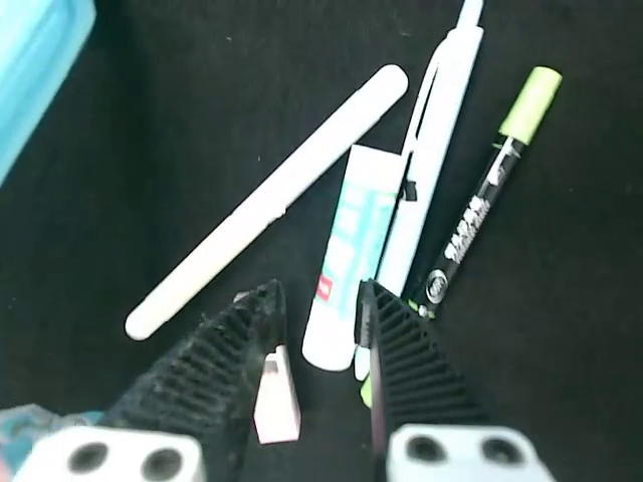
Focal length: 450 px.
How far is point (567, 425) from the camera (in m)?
0.198
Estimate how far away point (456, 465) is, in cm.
7.3
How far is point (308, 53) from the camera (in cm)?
16.3
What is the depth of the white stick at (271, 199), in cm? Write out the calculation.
Physical size: about 14.6 cm
Edges: (131, 337), (402, 71)
Size in pixels = sqrt((402 - 131)^2 + (337 - 71)^2) = 380 px
Distance = focal length * physical size / size in pixels = 450 * 14.6 / 380 = 17.3 cm
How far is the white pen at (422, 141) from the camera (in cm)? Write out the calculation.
Physical size: about 1.5 cm
Edges: (406, 137), (446, 149)
Size in pixels = sqrt((446 - 406)^2 + (149 - 137)^2) = 42 px
Distance = focal length * physical size / size in pixels = 450 * 1.5 / 42 = 16.1 cm
